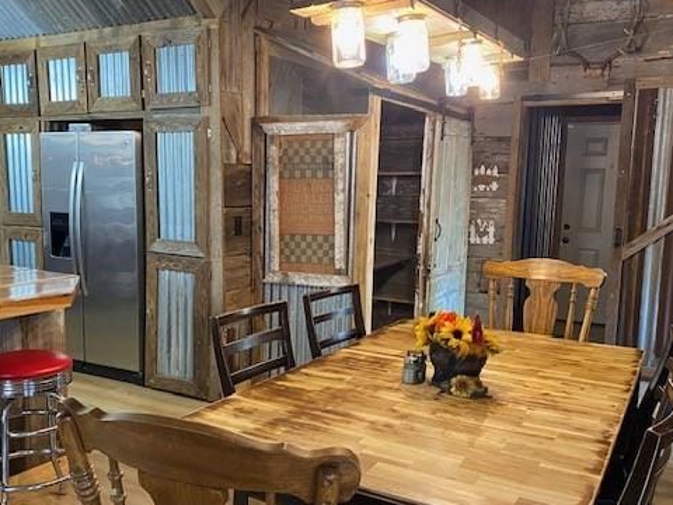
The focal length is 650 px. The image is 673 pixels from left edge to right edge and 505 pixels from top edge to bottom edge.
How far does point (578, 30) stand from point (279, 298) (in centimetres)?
321

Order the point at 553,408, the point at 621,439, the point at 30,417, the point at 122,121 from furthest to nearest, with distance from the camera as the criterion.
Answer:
the point at 122,121 → the point at 30,417 → the point at 621,439 → the point at 553,408

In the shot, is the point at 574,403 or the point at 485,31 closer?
the point at 574,403

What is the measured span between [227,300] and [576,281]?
2114mm

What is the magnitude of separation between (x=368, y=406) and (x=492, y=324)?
5.56 feet

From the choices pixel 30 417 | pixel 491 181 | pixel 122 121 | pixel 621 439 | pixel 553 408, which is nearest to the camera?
pixel 553 408

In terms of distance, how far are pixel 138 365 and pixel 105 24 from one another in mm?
2301

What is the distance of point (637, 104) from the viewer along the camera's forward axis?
197 inches

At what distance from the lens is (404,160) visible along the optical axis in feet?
19.2

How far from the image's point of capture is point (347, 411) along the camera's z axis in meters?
1.92

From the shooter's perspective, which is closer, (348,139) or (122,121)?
(348,139)

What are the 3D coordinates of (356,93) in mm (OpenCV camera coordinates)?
(185, -1474, 6160)

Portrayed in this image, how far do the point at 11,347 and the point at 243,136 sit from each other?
197 centimetres

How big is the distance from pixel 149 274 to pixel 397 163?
2522 mm

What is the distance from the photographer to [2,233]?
16.4 ft

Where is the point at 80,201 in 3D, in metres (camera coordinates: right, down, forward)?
(-1.77, -0.35, 4.49)

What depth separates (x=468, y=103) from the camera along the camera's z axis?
582cm

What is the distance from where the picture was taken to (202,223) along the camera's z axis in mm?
4156

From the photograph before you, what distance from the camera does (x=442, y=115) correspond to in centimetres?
513

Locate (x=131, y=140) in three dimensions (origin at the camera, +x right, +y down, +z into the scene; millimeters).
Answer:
(-1356, -734, 4300)

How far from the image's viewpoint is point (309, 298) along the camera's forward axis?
2816mm

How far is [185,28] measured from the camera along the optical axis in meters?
4.06

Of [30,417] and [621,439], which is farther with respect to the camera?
[30,417]
